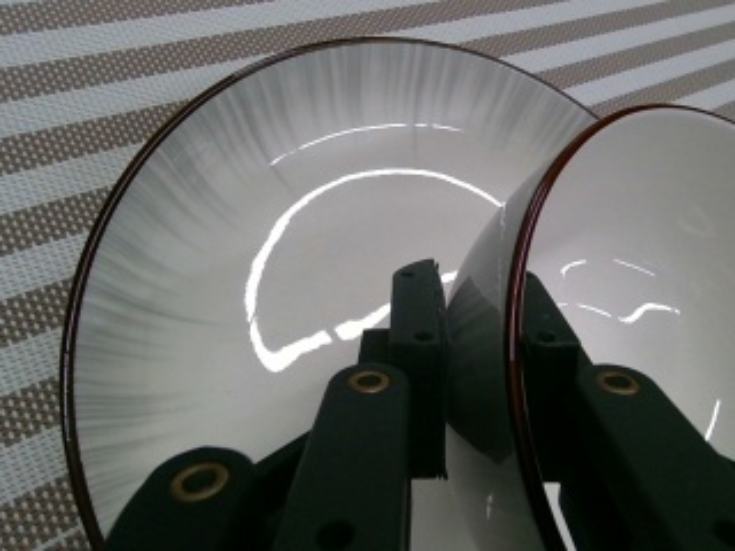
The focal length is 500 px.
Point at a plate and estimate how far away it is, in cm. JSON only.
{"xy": [334, 168], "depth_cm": 15.3}
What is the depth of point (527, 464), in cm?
6.4
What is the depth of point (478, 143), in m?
0.171
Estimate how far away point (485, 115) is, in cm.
16.9
